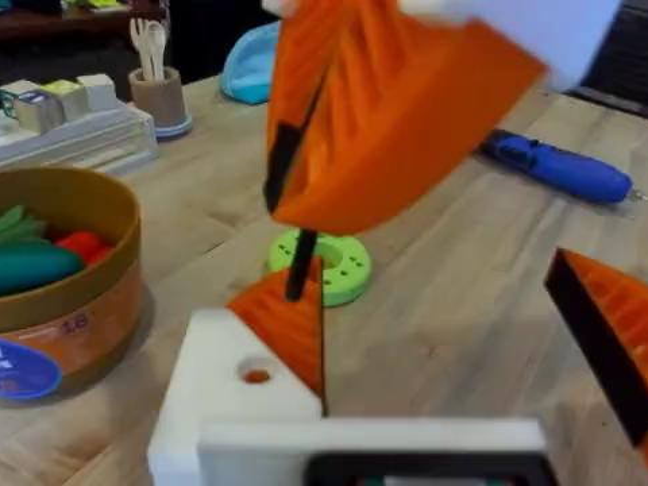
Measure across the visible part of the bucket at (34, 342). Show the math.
Real size ≈ 15.3 cm
Edges: (13, 171), (17, 399)
Apparent size = √((17 - 13)² + (399 - 171)²) = 228 px
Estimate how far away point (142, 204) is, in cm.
48.9
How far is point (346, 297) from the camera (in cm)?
39.8
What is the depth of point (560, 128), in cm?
75.6
